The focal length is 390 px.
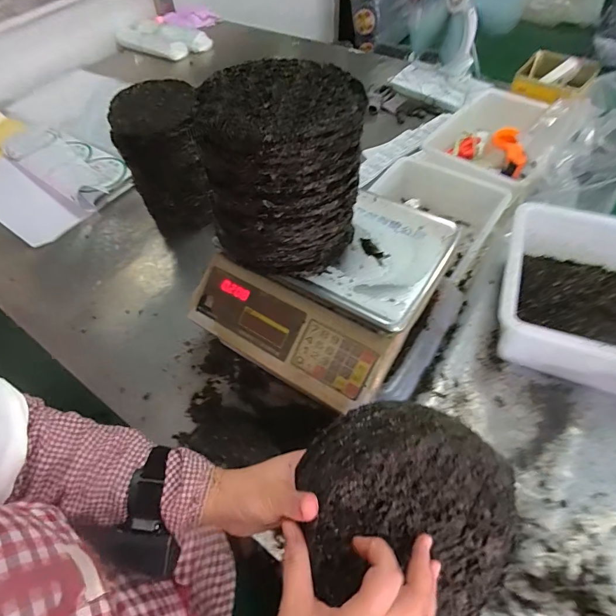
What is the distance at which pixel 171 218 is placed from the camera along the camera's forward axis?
994mm

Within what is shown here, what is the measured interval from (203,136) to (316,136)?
0.129 m

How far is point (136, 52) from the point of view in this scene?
1.663 meters

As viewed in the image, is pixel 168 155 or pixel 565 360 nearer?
pixel 565 360

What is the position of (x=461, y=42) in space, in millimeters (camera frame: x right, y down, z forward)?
(509, -890, 1380)

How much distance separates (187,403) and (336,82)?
590 mm

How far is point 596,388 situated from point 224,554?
1.925 feet

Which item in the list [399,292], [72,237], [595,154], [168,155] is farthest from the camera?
[595,154]

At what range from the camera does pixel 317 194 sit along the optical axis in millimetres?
473

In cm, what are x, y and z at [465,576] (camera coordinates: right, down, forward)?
(14.1, 24.2, 36.2)

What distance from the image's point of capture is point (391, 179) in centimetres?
102.8

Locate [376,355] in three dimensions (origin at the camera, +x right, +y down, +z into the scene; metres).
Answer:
(0.091, 0.065, 0.543)

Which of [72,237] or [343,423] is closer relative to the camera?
[343,423]

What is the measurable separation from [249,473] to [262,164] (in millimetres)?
318

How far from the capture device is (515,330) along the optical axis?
549mm

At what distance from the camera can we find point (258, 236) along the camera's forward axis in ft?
1.697

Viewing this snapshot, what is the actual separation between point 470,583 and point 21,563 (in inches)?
14.17

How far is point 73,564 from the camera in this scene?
243mm

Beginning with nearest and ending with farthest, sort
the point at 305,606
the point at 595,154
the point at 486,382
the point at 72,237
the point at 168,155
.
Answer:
the point at 305,606 < the point at 486,382 < the point at 168,155 < the point at 72,237 < the point at 595,154

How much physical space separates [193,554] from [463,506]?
34.0 centimetres

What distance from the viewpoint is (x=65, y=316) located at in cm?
88.6

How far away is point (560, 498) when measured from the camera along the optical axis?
51.0 centimetres

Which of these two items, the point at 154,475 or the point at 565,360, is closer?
the point at 154,475
